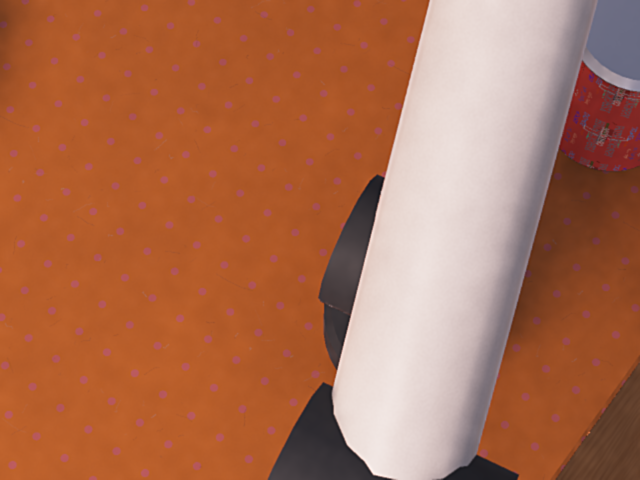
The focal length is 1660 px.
How much distance separates the camera from the point at (370, 215) in centimeters? about 77.8 cm
Need depth of the point at (415, 421) from the camera. In centimeters, please. about 53.8 cm
What's the z-distance of the point at (381, 183) from the camera in centimeters? about 79.4 cm
what depth is the point at (14, 240) at
In centimeters, please. about 91.0 cm
